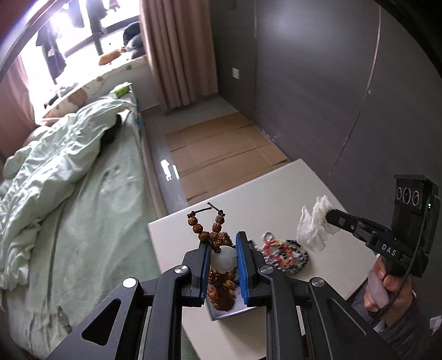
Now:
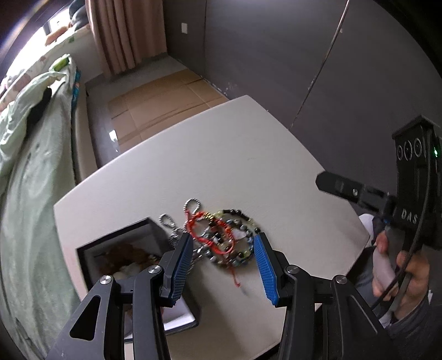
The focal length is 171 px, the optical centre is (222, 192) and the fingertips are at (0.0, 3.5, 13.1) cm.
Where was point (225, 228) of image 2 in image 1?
[288, 250]
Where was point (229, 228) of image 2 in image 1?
[290, 250]
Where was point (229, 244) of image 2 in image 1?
[290, 260]
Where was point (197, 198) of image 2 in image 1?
[271, 232]
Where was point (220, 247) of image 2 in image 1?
[284, 261]
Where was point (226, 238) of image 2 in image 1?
[288, 256]
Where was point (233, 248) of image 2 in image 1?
[292, 262]
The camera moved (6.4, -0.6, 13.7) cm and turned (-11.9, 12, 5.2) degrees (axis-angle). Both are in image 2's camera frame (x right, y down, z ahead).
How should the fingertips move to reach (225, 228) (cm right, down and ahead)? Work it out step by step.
Match in image 1: (288, 250)
Lens distortion: too large to triangulate
Depth ≈ 19.4 cm
Right of the camera = (x - centre x) × depth / focal length = (225 - 222) × 19.4 / 171 = 0.3 cm
Down from the camera = (y - centre y) × depth / focal length = (228 - 192) × 19.4 / 171 = 4.1 cm
From the fingertips = (right, down, depth) - fingertips = (0.3, 4.1, 19.4) - (0.0, 3.5, 13.1) = (0.3, 0.6, 6.3) cm
Would the fingertips close on that exact spot? no
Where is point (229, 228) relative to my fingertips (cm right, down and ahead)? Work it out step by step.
Match in image 1: (290, 250)
Lens distortion: too large to triangulate
Depth ≈ 19.3 cm
Right of the camera = (x - centre x) × depth / focal length = (229 - 222) × 19.3 / 171 = 0.8 cm
Down from the camera = (y - centre y) × depth / focal length = (228 - 192) × 19.3 / 171 = 4.1 cm
From the fingertips = (right, down, depth) - fingertips = (0.8, 4.1, 19.3) - (0.0, 3.5, 13.1) = (0.8, 0.6, 6.2) cm
Would the fingertips close on that exact spot? no
